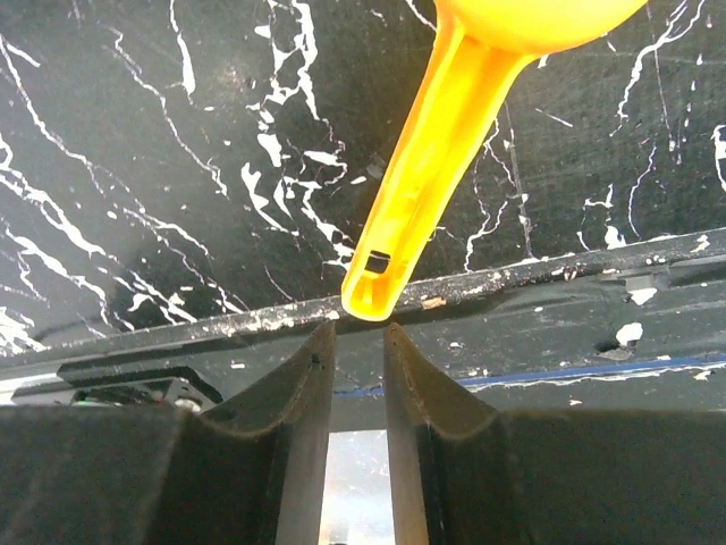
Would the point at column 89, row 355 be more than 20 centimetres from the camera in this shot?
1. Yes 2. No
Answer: 1
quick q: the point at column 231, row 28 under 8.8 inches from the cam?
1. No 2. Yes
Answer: 2
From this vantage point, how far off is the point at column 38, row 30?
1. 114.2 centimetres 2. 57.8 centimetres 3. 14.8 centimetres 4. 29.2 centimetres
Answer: 3
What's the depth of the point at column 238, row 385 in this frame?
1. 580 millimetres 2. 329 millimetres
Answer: 2
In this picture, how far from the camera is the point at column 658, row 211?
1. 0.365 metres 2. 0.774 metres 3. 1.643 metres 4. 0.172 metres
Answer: 4
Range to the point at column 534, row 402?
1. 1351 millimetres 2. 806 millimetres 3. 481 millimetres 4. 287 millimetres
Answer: 4
